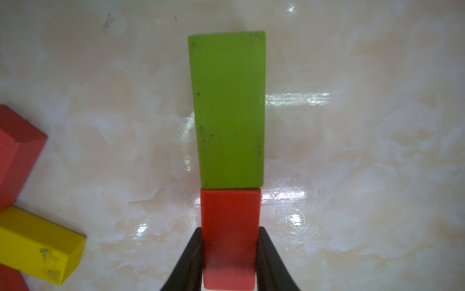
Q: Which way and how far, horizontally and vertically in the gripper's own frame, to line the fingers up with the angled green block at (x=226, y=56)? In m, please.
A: The gripper should go 0.001m left and 0.088m up.
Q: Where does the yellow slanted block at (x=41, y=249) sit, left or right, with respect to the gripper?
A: Hmm, left.
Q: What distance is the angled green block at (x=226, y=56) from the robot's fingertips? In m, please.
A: Estimated at 0.088m.
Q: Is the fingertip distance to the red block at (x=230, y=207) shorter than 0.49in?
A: nope
